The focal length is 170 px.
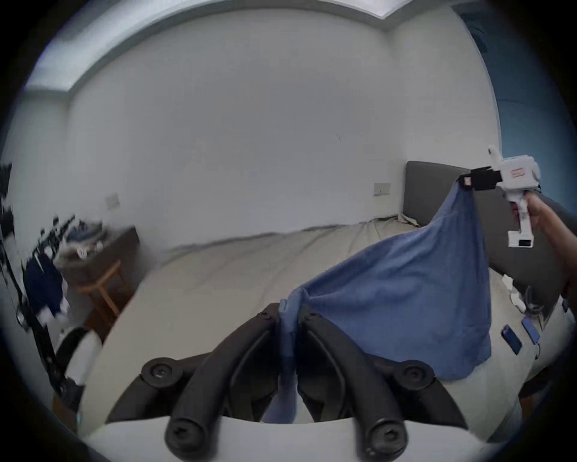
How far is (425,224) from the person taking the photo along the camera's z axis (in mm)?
1040

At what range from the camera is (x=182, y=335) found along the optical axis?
1.507 feet

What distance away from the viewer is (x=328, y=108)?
3.045 feet

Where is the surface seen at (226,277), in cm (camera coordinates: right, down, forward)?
(-30.1, 22.1, 77.3)

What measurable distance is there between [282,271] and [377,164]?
104.6 centimetres

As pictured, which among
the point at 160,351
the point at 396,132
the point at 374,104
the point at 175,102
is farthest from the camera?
the point at 396,132

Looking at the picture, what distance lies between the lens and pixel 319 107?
3.017 ft

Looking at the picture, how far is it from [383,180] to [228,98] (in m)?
1.269

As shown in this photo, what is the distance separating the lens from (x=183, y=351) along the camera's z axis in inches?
15.84

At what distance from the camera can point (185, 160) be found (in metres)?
0.920

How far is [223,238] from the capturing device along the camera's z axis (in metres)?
1.174

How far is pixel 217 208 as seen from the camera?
1.084 meters

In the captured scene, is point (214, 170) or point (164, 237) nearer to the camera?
point (214, 170)

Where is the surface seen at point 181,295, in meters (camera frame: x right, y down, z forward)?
(-0.494, 0.294, 0.655)

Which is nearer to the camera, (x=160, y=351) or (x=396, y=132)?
(x=160, y=351)

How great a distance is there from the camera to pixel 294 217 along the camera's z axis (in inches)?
47.29

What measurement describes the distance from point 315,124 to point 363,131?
366 millimetres

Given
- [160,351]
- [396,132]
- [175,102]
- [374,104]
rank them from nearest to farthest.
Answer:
[160,351], [175,102], [374,104], [396,132]

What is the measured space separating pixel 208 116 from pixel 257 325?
3.896 ft

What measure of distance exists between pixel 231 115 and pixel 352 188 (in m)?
0.971

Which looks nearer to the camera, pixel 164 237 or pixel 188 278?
pixel 188 278

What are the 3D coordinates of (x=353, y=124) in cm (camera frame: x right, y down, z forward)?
(45.4, -75.4, 98.9)

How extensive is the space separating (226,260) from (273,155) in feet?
2.291
